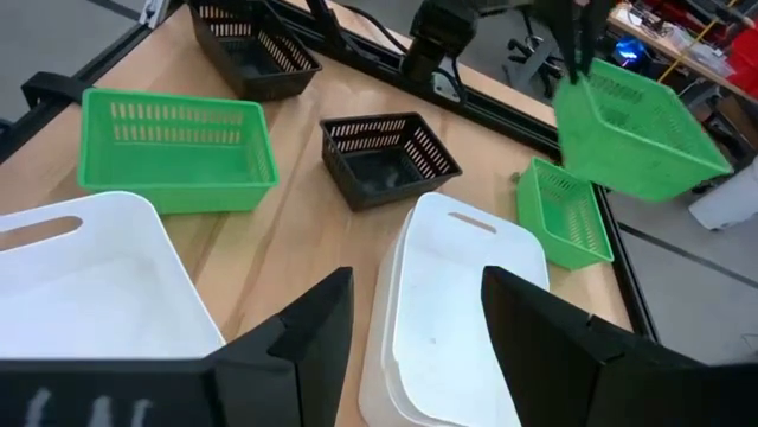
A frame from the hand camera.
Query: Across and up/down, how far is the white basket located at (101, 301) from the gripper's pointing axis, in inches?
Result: Move the gripper 8.7 in to the left and 4.2 in down.
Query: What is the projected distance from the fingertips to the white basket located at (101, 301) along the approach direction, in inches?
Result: I'd say 6.0 in.
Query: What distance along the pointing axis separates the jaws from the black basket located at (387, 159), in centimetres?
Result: 40.9 cm or so.
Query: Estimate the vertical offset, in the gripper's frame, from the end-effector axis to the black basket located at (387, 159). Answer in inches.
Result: It's 2.1 in down in the gripper's frame.
